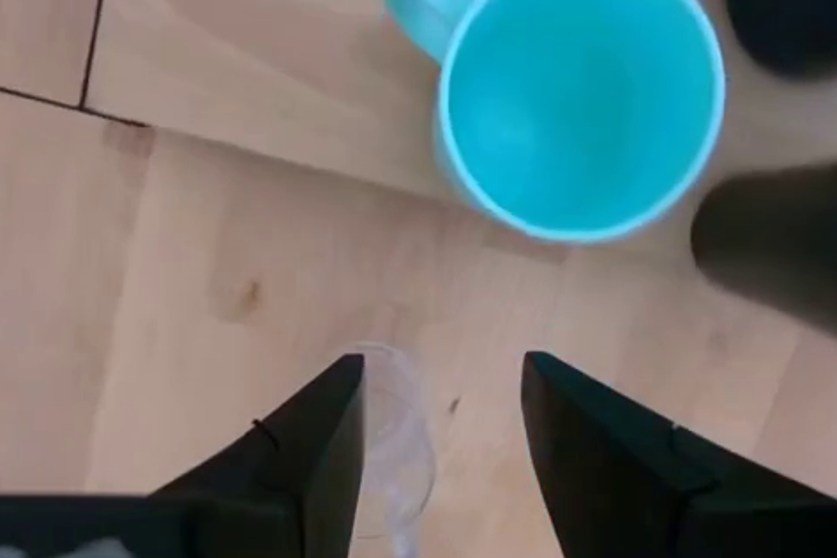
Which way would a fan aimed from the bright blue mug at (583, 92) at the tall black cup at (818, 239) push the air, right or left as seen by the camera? Right
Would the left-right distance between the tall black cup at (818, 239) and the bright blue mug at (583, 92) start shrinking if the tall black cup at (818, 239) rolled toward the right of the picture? No
